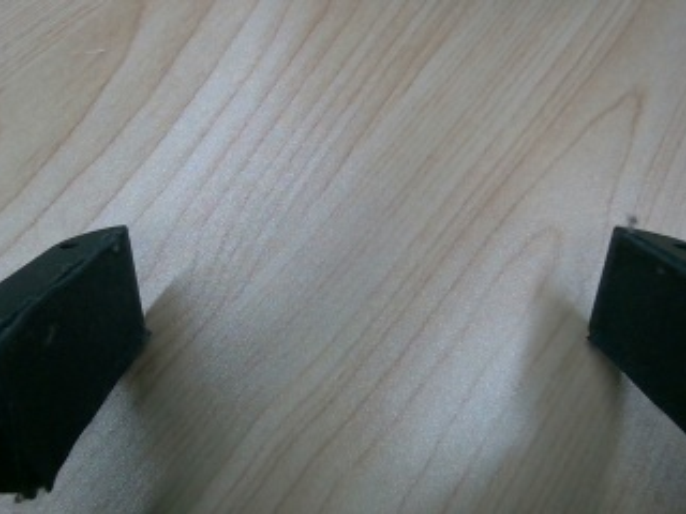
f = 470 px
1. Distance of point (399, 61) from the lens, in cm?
13.5cm from the camera.
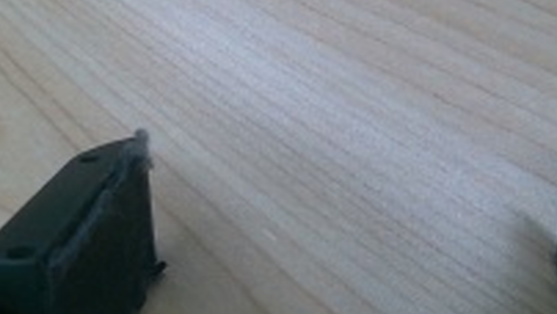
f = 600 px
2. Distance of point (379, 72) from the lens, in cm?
12.9cm from the camera.
